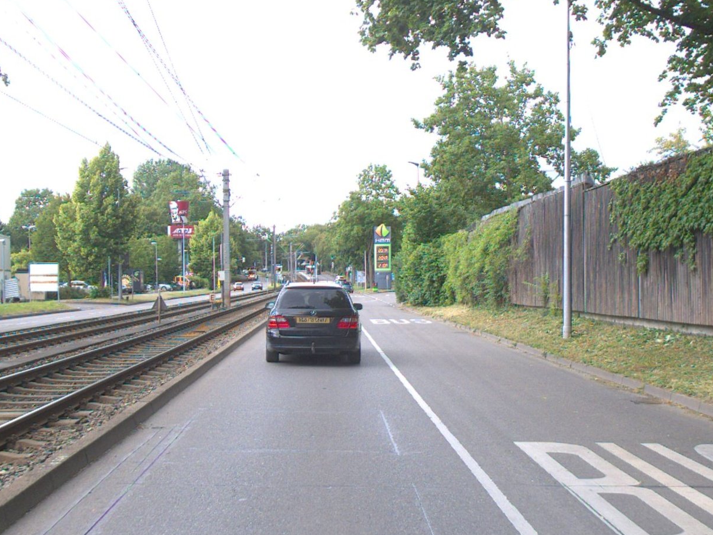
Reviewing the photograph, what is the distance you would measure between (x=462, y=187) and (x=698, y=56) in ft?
103

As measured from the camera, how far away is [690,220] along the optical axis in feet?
53.4

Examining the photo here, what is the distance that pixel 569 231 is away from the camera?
970 inches

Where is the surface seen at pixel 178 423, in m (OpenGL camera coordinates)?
(-1.87, -1.56, -9.91)

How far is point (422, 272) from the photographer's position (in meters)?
49.8

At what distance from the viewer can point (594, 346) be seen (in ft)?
61.5

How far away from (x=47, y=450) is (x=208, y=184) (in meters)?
46.2

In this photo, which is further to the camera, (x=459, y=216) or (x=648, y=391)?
(x=459, y=216)

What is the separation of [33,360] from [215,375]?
13.6ft

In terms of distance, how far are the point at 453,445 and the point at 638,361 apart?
25.6ft

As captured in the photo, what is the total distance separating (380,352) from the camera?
2038cm

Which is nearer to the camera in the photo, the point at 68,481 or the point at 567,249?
the point at 68,481

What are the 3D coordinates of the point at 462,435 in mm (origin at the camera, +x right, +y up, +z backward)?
(1062, -1603, -9521)

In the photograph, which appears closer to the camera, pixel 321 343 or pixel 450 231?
pixel 321 343

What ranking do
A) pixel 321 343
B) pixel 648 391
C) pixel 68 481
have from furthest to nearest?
pixel 321 343, pixel 648 391, pixel 68 481

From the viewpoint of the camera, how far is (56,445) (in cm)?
829

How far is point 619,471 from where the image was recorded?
25.3 ft

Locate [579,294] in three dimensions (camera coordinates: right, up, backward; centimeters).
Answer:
(561, -64, -2399)

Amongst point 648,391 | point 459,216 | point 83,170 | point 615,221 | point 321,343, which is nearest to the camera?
point 648,391

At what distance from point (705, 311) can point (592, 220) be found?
6845mm

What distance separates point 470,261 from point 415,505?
99.5ft

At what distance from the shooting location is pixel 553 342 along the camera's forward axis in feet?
68.0

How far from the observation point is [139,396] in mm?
11747
